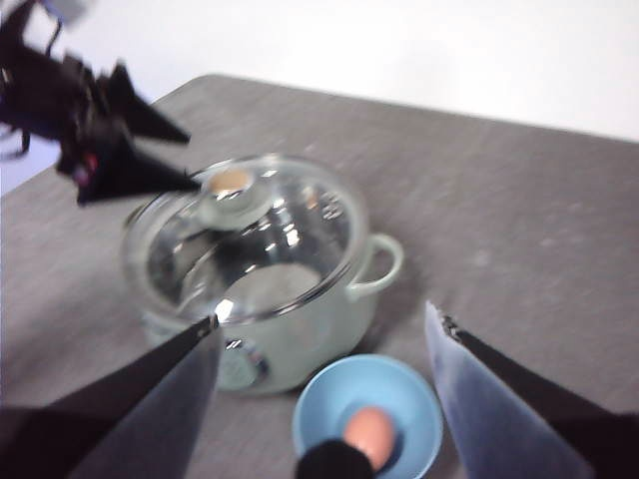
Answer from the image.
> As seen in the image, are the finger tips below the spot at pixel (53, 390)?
No.
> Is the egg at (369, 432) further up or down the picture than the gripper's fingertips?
In the picture, the egg at (369, 432) appears further down.
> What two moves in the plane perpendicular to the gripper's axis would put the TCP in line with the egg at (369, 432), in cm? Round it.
It's 4 cm to the right and 22 cm down.
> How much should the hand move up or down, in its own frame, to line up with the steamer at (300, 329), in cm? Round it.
You'd move 14 cm down.
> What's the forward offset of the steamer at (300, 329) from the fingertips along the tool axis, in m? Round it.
Approx. 0.21 m.
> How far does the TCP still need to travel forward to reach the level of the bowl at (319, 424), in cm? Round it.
Still 20 cm.
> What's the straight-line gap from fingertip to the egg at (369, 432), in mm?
284 mm away.
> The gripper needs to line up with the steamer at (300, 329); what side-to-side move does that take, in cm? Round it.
Looks like 2 cm to the left.
